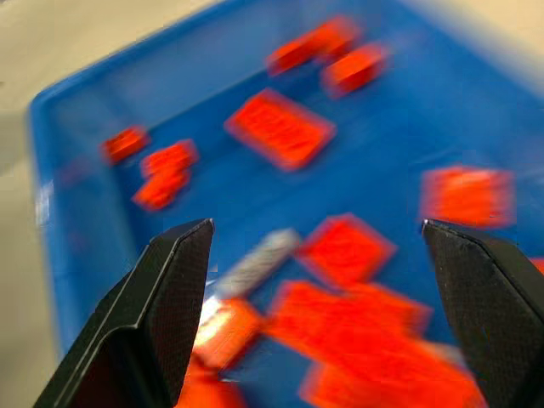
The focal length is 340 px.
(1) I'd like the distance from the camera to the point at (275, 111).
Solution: Close to 22.9 cm.
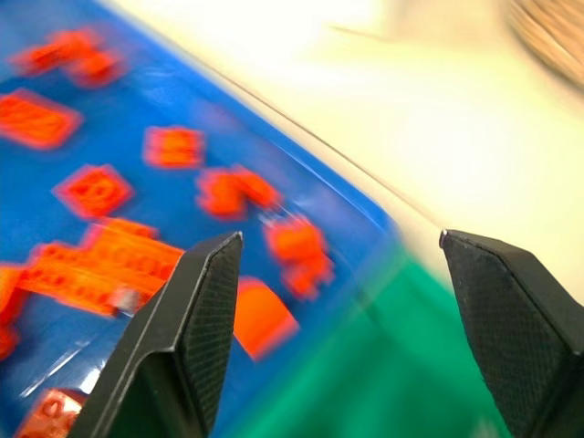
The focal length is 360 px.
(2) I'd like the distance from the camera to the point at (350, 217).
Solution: Close to 20.6 cm.
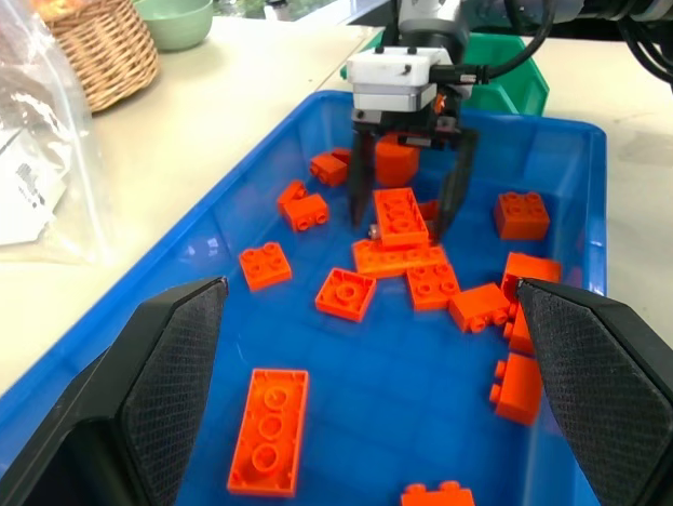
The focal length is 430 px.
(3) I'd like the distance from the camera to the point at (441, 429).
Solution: Close to 21.2 cm.
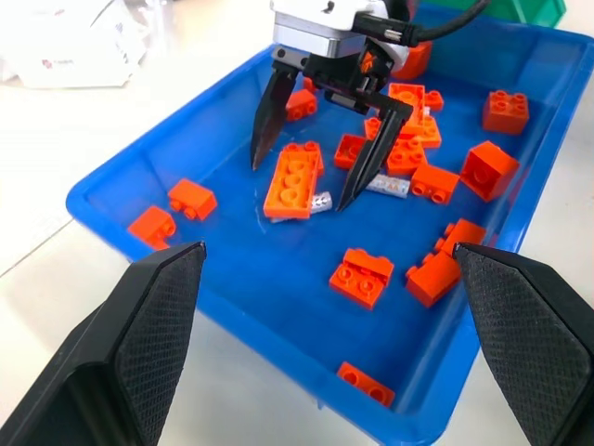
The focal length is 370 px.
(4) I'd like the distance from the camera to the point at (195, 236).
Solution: Close to 25.4 cm.
